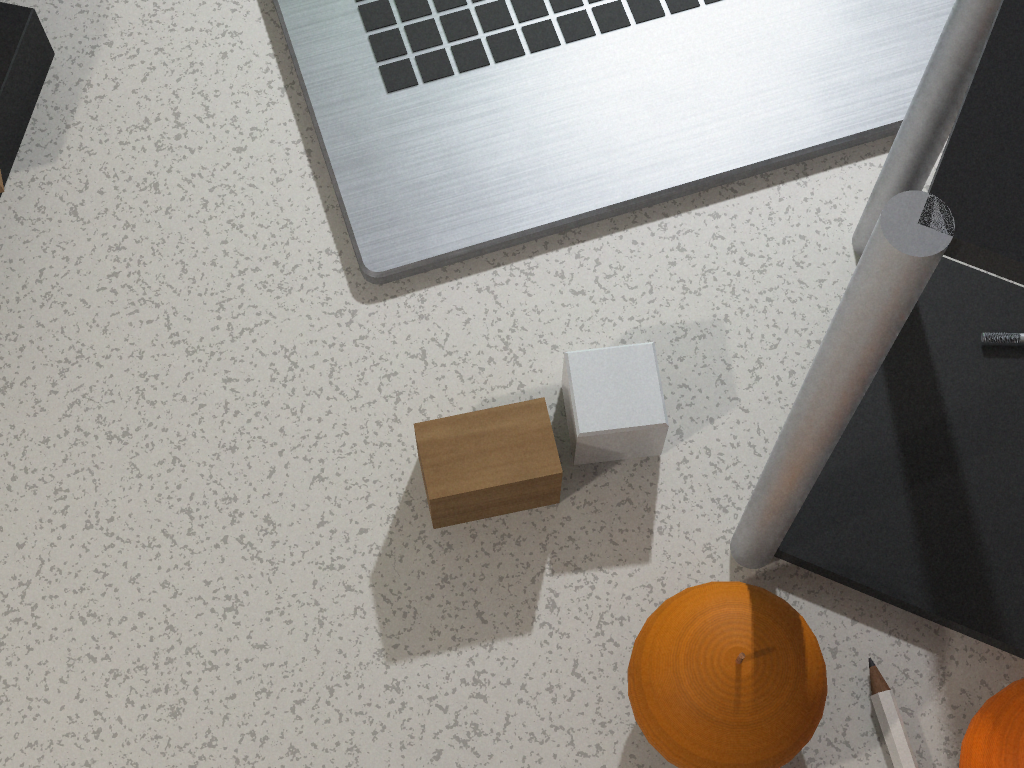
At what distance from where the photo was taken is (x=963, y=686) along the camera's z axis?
740 mm

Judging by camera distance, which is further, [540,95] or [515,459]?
[540,95]

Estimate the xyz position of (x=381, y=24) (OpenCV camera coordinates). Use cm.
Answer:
(-6.7, -18.4, 85.0)

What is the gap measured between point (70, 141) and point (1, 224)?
56 millimetres

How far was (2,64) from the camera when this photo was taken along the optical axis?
0.807 metres

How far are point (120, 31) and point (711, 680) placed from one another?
18.09 inches

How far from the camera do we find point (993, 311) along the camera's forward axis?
795mm

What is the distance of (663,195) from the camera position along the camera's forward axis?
819 millimetres

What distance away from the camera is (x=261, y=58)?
0.858 m

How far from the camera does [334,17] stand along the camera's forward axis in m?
0.853

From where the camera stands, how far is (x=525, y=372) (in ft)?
2.606

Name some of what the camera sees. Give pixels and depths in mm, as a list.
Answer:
- cube [614,403]: 744 mm
- block [489,462]: 730 mm

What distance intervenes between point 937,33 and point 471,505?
35.0 centimetres

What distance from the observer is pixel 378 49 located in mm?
845

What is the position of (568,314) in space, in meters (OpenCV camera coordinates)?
(0.027, -0.034, 0.806)

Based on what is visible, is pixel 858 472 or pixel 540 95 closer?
pixel 858 472

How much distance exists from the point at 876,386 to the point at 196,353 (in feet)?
1.062
